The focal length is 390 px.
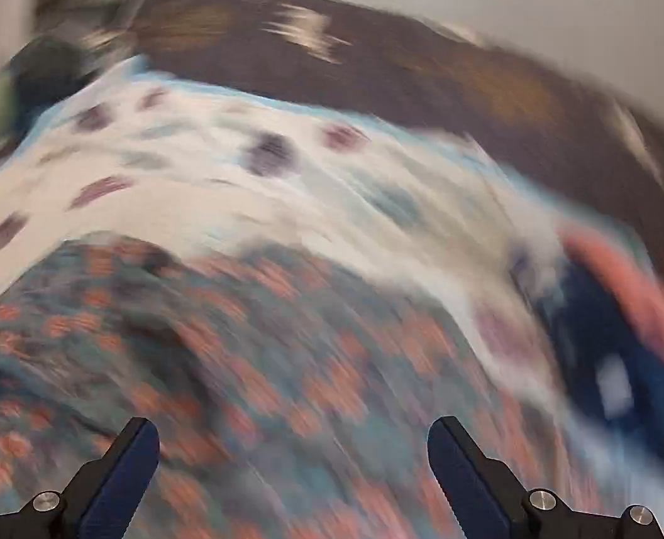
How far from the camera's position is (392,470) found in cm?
18.1

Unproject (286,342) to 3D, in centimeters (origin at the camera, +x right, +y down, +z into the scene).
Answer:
(-3.0, 4.7, 24.9)

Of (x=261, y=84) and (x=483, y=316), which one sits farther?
(x=261, y=84)

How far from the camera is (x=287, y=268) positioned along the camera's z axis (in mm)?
320

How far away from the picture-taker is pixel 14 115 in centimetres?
73.1

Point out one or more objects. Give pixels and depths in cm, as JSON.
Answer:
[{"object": "garment", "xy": [266, 389], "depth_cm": 21.0}]

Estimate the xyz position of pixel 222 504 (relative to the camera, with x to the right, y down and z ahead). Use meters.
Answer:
(-0.047, 0.103, 0.144)

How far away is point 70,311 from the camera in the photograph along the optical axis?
215 mm

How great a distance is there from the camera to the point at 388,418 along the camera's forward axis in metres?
0.213

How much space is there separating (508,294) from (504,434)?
240mm

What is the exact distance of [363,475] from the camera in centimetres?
17.4

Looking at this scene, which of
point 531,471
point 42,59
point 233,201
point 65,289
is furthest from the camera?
point 42,59

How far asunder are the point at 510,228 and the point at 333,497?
1.932 feet

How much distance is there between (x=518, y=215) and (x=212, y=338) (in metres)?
0.603

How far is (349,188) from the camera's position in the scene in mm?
631

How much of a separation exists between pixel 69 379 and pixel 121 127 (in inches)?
31.91

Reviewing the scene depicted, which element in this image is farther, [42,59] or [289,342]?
[42,59]

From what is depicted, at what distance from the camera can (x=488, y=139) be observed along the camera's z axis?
0.780 m
